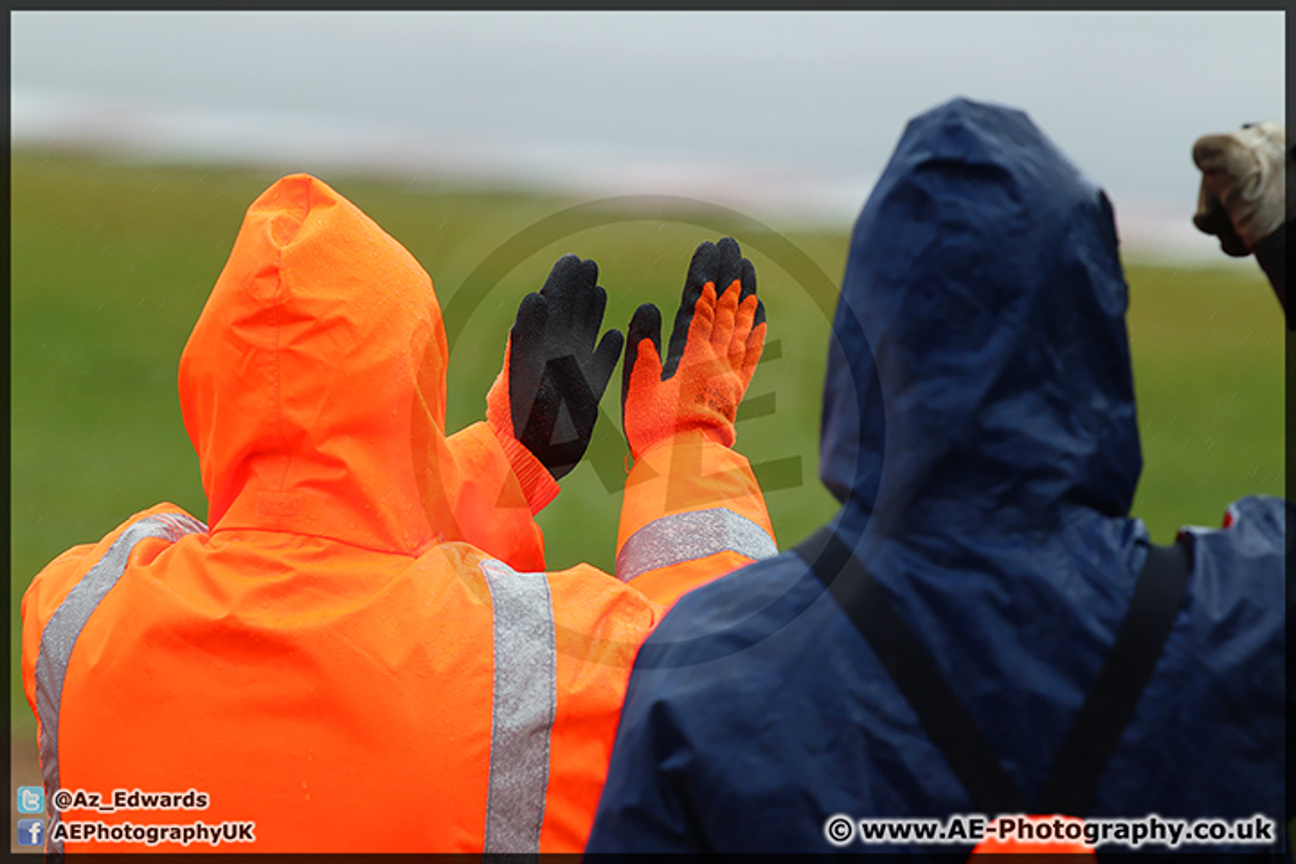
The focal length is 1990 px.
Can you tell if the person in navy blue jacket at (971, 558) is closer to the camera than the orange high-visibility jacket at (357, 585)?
yep
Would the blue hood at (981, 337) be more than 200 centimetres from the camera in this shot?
nope
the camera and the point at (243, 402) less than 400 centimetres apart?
yep
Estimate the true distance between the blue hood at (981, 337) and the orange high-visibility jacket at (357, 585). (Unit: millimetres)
About 648 millimetres.
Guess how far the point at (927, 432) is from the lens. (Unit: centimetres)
Around 154.3 centimetres.
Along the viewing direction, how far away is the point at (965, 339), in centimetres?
I'd estimate 154.0 centimetres.
